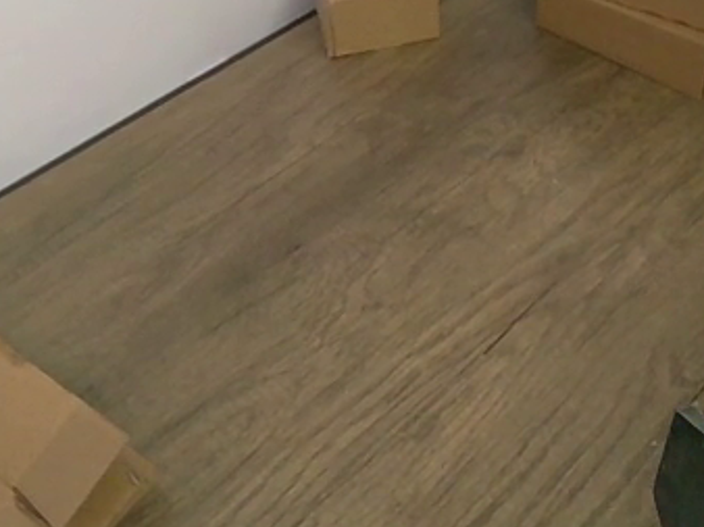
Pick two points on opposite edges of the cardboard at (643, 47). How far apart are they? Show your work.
Actual size: about 5.0 cm
Edges: (633, 70), (657, 17)
Apparent size = sqrt((657 - 633)^2 + (70 - 17)^2) = 58 px
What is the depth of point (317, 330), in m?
0.517
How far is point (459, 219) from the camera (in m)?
0.577
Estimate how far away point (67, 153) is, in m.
0.753
